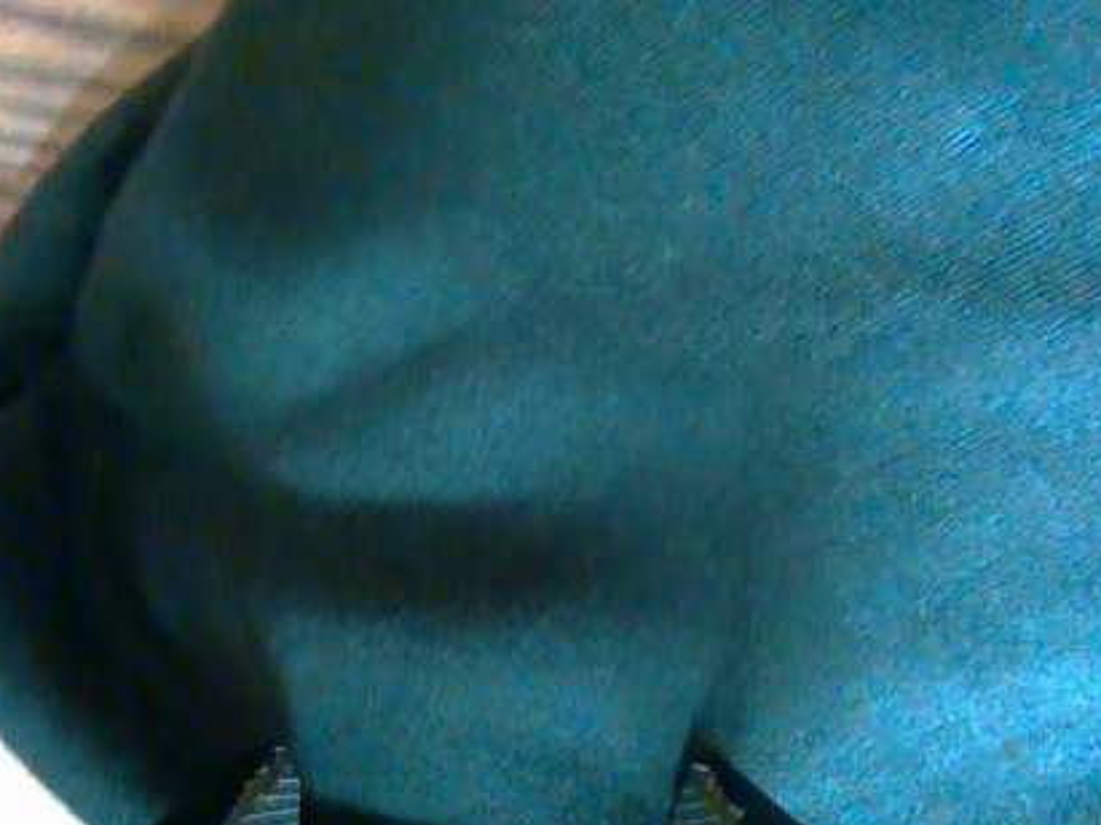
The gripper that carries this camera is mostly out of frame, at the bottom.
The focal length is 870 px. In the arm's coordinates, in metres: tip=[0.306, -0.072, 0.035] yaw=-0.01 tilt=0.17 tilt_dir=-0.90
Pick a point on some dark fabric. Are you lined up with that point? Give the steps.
Dark fabric: pixel (582, 379)
Spot straight below the gripper: (478, 744)
Gap right in the picture ≈ 0.013 m
Gap up in the picture ≈ 0.039 m
Picture right, in the arm's axes = (cos(yaw), sin(yaw)) = (cos(-0.01), sin(-0.01)) = (1.000, -0.010)
Picture up, in the arm's axes = (-sin(yaw), cos(yaw)) = (0.010, 1.000)
Move = gap right × picture right + gap up × picture up = 0.013 × (1.000, -0.010) + 0.039 × (0.010, 1.000) = (0.013, 0.039) m
Target = tip + move = (0.306, -0.072) + (0.013, 0.039) = (0.319, -0.033) m
Distance to move = √(0.013² + 0.039²) = 0.041 m
Lined up (within 0.02 m)? 0.041 ≥ 0.02, so no
